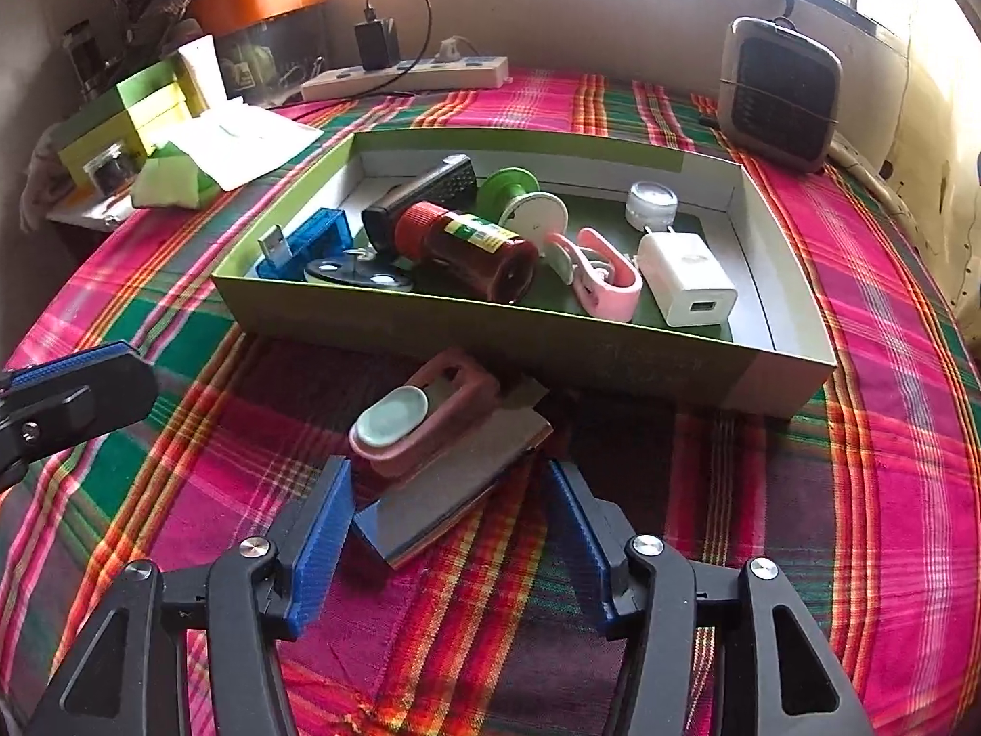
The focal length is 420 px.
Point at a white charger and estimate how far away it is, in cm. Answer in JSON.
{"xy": [684, 273], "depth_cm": 14.4}
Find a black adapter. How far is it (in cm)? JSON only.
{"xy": [375, 35], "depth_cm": 38.0}
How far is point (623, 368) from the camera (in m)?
0.13
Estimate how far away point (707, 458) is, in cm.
12.1
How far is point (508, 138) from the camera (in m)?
0.22
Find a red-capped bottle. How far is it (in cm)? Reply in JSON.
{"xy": [495, 261], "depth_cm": 14.5}
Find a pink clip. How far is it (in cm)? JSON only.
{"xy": [608, 298], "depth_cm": 14.9}
